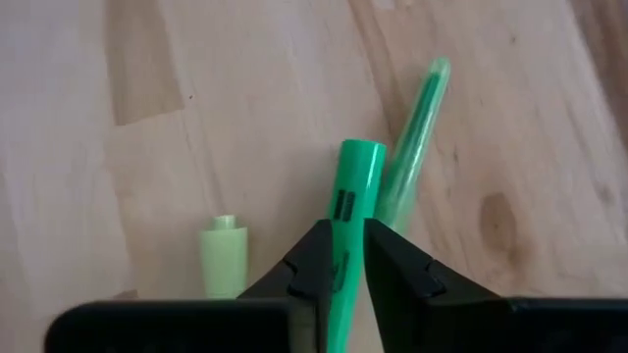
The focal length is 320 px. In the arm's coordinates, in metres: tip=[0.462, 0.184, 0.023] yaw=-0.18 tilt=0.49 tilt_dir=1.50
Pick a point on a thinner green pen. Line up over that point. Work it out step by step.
Thinner green pen: at (414, 128)
Where the gripper would land: (350, 229)
Gap right in the image ≈ 0.027 m
Gap up in the image ≈ 0.041 m
Image right, in the arm's axes = (cos(yaw), sin(yaw)) = (cos(-0.18), sin(-0.18)) = (0.984, -0.179)
Image up, in the arm's axes = (-sin(yaw), cos(yaw)) = (0.179, 0.984)
Move = gap right × image right + gap up × image up = 0.027 × (0.984, -0.179) + 0.041 × (0.179, 0.984) = (0.034, 0.036) m
Target = tip + move = (0.462, 0.184) + (0.034, 0.036) = (0.496, 0.220) m
Length of the move = √(0.034² + 0.036²) = 0.050 m
Lined up before the move (within 0.02 m)? 0.050 ≥ 0.02, so no
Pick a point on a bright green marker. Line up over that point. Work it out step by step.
Bright green marker: at (345, 197)
Where the gripper would land: (350, 229)
Gap right in the image ≈ -0.001 m
Gap up in the image ≈ 0.011 m
Image right, in the arm's axes = (cos(yaw), sin(yaw)) = (cos(-0.18), sin(-0.18)) = (0.984, -0.179)
Image up, in the arm's axes = (-sin(yaw), cos(yaw)) = (0.179, 0.984)
Move = gap right × image right + gap up × image up = -0.001 × (0.984, -0.179) + 0.011 × (0.179, 0.984) = (0.001, 0.011) m
Target = tip + move = (0.462, 0.184) + (0.001, 0.011) = (0.463, 0.195) m
Length of the move = √(0.001² + 0.011²) = 0.011 m
Lined up before the move (within 0.02 m)? 0.011 < 0.02, so yes
